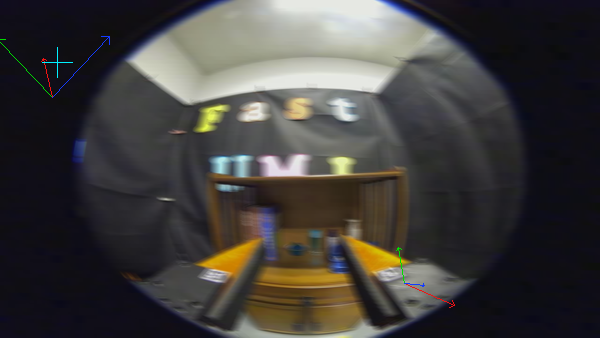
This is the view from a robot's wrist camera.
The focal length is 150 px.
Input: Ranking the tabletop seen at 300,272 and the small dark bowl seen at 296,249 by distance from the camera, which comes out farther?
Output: The small dark bowl
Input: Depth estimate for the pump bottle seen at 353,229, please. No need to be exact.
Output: Roughly 588 millimetres
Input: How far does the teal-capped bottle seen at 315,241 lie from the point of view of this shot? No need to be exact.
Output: Roughly 581 millimetres
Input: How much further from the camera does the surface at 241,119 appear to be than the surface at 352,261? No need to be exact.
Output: Roughly 1079 millimetres
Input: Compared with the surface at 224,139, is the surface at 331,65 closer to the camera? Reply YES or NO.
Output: NO
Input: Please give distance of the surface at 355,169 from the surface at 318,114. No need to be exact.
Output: Roughly 607 millimetres
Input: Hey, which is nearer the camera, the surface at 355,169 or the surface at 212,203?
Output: The surface at 212,203
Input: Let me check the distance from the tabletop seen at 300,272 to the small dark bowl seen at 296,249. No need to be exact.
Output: Roughly 144 millimetres
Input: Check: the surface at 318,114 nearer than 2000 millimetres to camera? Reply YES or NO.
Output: YES
